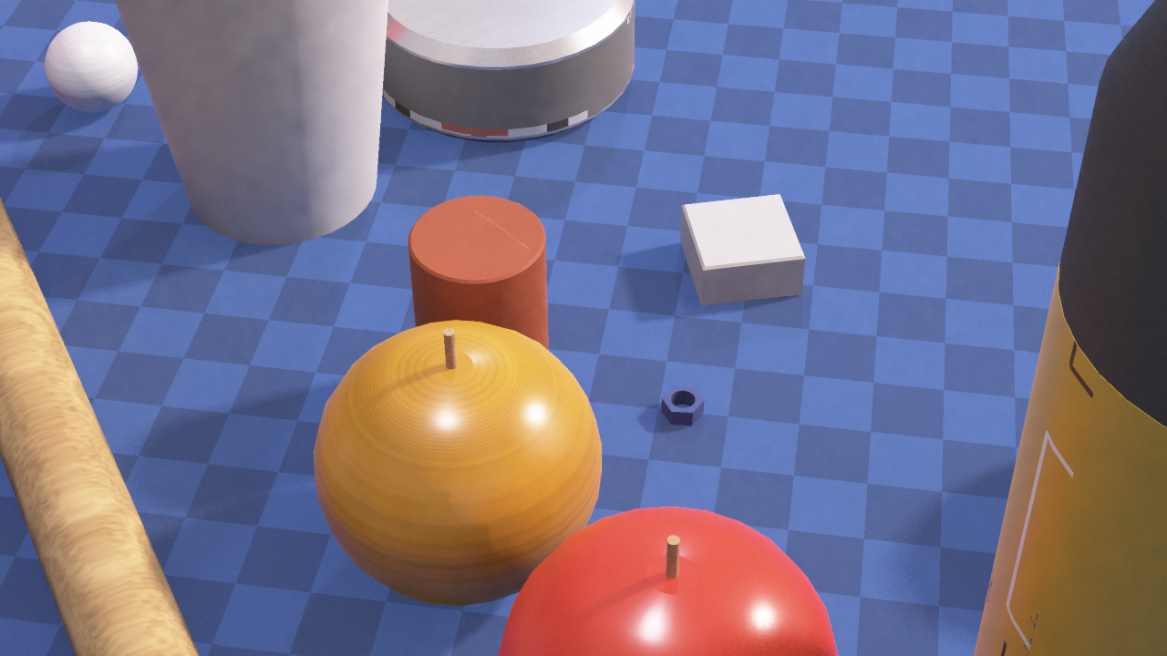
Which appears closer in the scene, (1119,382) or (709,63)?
(1119,382)

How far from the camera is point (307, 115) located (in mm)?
510

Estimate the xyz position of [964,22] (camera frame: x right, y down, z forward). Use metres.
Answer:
(0.128, -0.103, 0.629)

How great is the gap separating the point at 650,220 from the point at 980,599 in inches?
6.38

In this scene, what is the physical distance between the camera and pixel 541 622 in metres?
0.370

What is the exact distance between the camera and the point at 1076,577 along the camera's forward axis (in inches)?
12.21

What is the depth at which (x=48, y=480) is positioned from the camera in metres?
0.442

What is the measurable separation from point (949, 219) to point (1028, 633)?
0.239 m

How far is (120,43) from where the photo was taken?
1.906ft

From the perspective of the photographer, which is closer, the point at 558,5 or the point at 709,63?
the point at 558,5

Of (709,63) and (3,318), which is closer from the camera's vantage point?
(3,318)

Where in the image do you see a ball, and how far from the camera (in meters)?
(91, 66), 0.574 meters

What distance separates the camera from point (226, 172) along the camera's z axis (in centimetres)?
52.3

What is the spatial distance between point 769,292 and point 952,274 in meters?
0.054

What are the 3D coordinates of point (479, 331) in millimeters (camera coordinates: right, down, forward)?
(-24, 1, 428)

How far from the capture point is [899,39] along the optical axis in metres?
0.621

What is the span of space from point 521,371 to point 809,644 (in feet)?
0.307

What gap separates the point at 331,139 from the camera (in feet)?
1.712
